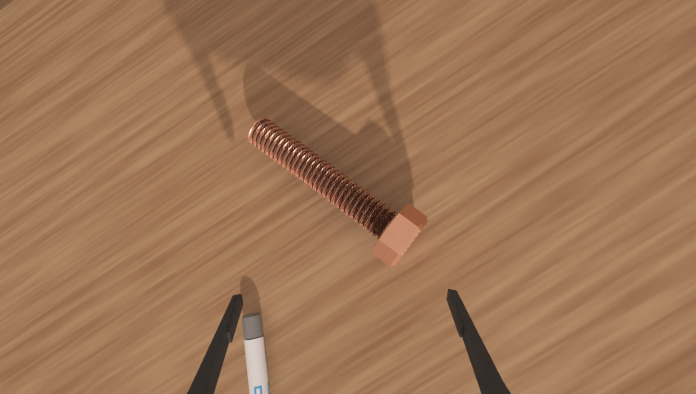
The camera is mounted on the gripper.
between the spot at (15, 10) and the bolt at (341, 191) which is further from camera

the spot at (15, 10)

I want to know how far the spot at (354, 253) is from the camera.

~7.2 in

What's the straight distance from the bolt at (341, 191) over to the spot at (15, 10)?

~10.3 in

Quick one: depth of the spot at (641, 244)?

~6.5 in

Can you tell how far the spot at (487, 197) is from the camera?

~7.0 in

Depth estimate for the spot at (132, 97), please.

~8.6 in

